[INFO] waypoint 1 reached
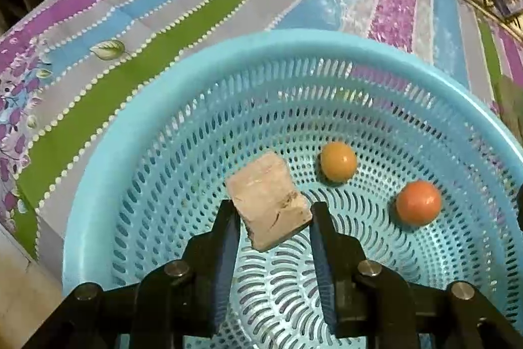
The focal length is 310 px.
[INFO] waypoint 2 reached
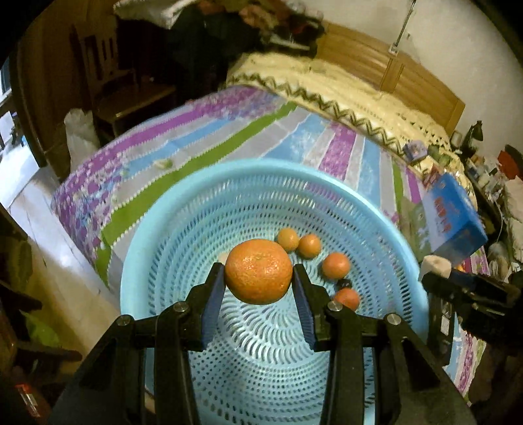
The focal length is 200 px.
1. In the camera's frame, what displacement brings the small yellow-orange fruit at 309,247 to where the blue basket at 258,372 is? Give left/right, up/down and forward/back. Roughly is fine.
left 8 cm, down 14 cm, back 11 cm
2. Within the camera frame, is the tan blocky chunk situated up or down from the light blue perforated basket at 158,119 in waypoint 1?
down
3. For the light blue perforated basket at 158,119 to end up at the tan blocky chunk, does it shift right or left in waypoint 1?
right
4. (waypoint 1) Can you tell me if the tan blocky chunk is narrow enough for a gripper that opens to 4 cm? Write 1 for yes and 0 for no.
1
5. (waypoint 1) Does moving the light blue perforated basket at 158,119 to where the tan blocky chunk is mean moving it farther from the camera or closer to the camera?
closer
